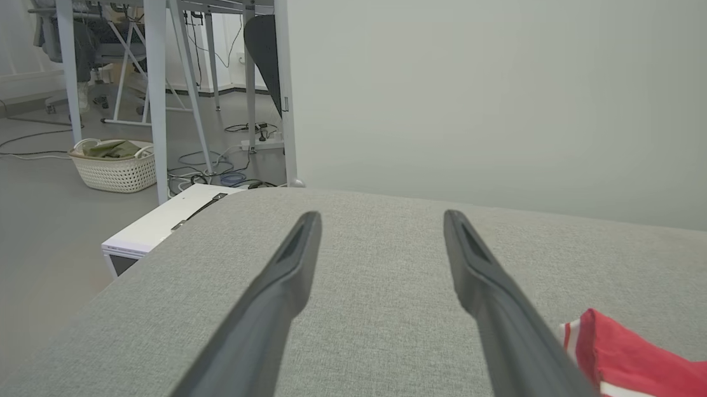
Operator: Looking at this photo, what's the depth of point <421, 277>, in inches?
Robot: ~13.1in
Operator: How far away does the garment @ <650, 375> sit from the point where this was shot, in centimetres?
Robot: ~19.2cm
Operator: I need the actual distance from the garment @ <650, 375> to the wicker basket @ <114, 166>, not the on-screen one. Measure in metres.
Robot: ~1.558m
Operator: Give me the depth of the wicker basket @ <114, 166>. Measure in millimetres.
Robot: ~1234mm
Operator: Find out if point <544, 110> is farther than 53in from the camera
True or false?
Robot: False
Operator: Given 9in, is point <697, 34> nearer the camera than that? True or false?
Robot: False
